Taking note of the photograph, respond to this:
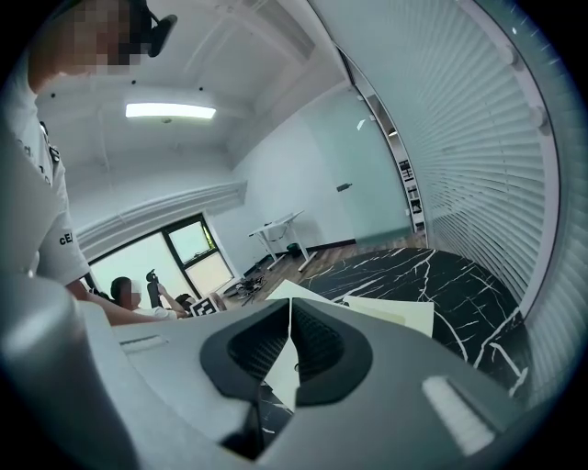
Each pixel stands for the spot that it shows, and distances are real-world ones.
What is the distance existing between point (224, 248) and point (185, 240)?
881 mm

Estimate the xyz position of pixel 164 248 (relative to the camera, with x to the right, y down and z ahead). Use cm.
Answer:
(-251.9, 35.4, 218.3)

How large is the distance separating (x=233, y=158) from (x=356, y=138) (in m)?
2.832

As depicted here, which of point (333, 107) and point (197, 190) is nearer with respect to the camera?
point (333, 107)

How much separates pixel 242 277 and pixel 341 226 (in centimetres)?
248.6

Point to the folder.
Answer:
(418, 316)

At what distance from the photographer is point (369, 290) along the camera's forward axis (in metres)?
0.435

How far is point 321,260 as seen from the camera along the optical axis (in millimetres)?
2377

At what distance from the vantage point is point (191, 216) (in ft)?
8.774

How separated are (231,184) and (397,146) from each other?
6.293 meters

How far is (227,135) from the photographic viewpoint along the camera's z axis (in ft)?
9.478

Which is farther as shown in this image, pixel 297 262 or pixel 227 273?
pixel 227 273

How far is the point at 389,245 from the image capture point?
1776 mm

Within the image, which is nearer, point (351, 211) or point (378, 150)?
point (378, 150)

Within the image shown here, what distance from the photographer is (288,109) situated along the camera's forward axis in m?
2.039

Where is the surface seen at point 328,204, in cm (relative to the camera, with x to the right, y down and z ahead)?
(61.9, -45.0, 231.6)

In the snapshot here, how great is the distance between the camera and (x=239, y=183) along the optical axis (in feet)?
9.732

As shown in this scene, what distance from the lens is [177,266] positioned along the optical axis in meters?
2.297
